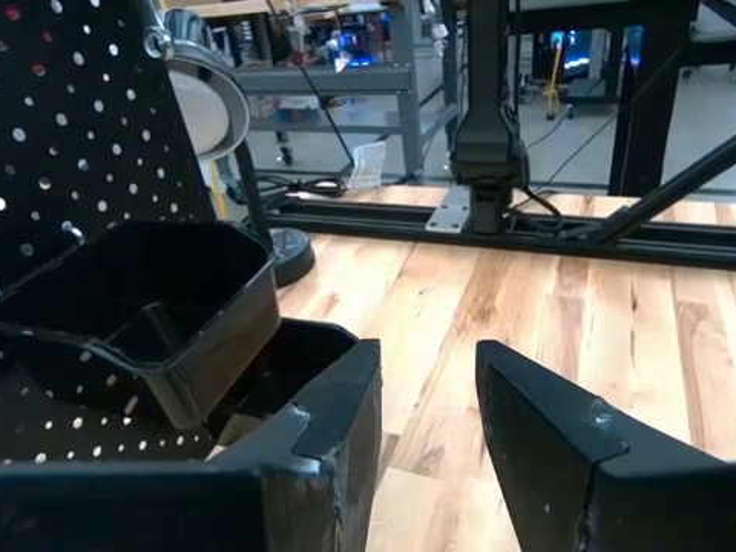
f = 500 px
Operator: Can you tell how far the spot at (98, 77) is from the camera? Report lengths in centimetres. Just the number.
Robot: 28.9
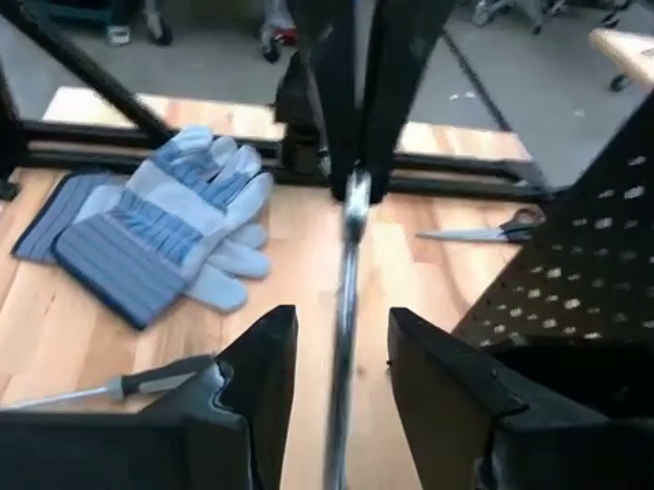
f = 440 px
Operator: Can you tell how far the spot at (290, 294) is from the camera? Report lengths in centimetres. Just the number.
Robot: 48.7
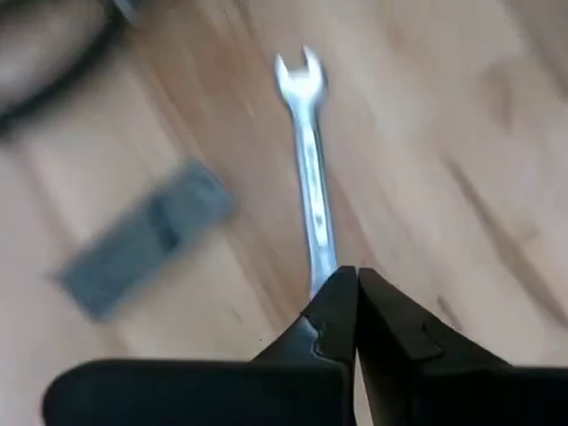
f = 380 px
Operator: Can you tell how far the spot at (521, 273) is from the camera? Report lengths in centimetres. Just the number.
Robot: 16.6
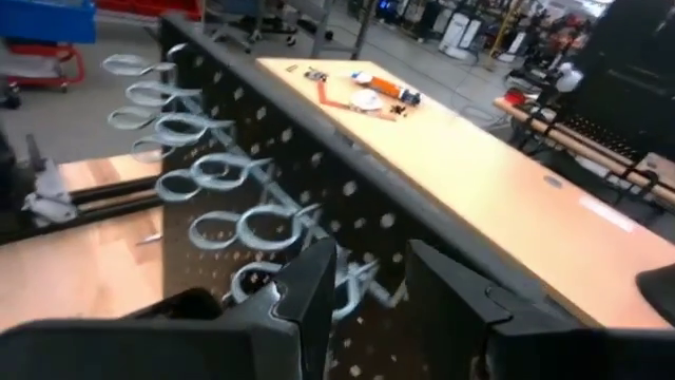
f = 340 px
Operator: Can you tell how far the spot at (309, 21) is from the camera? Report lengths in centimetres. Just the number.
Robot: 361.6
